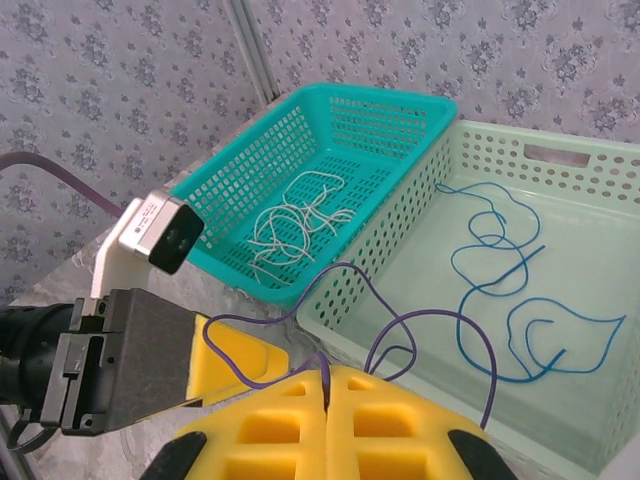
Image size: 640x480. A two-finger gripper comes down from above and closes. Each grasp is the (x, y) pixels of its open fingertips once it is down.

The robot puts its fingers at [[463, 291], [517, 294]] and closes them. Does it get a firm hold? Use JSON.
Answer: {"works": false, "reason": "slips"}

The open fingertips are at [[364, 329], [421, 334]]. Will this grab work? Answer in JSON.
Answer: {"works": false, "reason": "blocked"}

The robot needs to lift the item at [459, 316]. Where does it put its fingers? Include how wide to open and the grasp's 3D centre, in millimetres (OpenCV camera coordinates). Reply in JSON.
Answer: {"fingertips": [[461, 340], [502, 343]], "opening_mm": 37, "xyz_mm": [153, 97, 371]}

